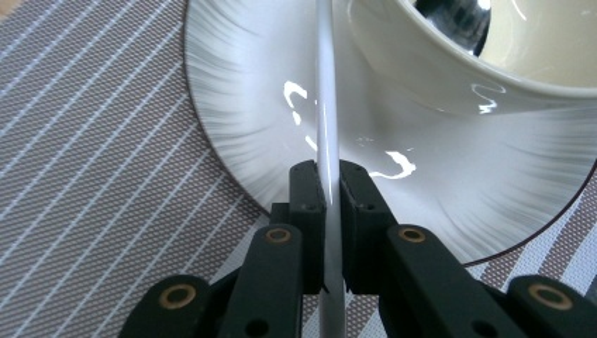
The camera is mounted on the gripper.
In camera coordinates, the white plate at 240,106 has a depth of 5.2 inches.
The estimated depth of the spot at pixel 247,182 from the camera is 4.5 inches.
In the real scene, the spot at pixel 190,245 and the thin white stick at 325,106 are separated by 3.4 inches, point to point.
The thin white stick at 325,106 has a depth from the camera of 4.1 inches.
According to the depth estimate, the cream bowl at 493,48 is 5.5 inches from the camera.
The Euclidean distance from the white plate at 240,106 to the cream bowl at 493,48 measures 4.6 inches.
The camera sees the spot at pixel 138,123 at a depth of 5.6 inches.
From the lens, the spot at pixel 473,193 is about 5.4 inches away.
